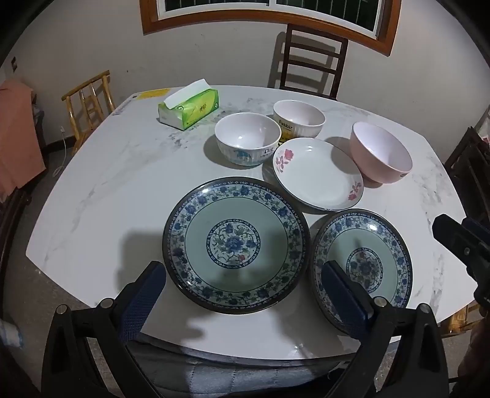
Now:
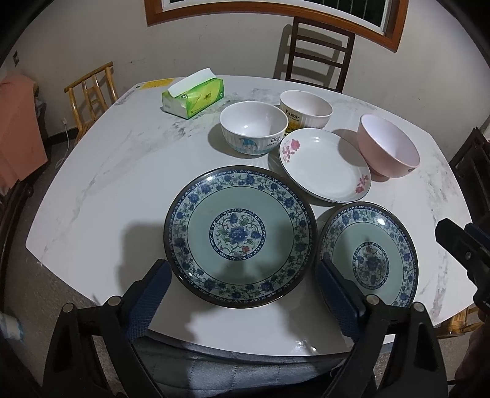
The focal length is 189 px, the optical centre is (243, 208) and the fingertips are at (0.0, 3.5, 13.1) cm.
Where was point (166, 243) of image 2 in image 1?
[165, 253]
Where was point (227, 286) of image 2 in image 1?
[224, 293]
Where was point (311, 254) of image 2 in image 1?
[305, 261]
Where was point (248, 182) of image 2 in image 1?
[242, 193]
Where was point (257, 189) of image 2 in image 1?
[251, 200]
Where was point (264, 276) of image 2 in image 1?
[260, 283]
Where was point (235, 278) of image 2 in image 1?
[232, 285]
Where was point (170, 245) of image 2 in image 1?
[169, 255]
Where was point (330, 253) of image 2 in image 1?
[324, 259]
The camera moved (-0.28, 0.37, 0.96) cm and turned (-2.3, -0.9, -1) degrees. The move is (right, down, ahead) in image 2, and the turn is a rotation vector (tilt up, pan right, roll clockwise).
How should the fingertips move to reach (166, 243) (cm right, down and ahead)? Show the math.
In image 1: (165, 253)
Lens distortion: small
With the camera's turn undone = (165, 253) rotated by (2.3, 0.9, 1) degrees = (168, 243)
Disparity in x = 168 - 166 = 2 px, too small to triangulate
Estimated depth ~ 21.6 cm
Right of the camera ~ -9.5 cm
Down from the camera ~ 4.4 cm
From the fingertips = (right, down, depth) - fingertips = (-9.5, 4.4, 21.6) - (0.0, 3.5, 13.1) = (-9.5, 0.9, 8.5) cm
Between the fingers? no
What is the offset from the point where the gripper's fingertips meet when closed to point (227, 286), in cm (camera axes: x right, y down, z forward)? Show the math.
In image 1: (224, 293)
Lens distortion: small
With the camera's turn undone = (224, 293) rotated by (2.3, 0.9, 1) degrees = (226, 284)
Disparity in y = 284 - 286 = -2 px, too small to triangulate
Estimated depth ~ 20.4 cm
Right of the camera ~ -1.9 cm
Down from the camera ~ 9.0 cm
From the fingertips = (right, down, depth) - fingertips = (-1.9, 9.0, 20.4) - (0.0, 3.5, 13.1) = (-1.9, 5.5, 7.3) cm
Between the fingers? no
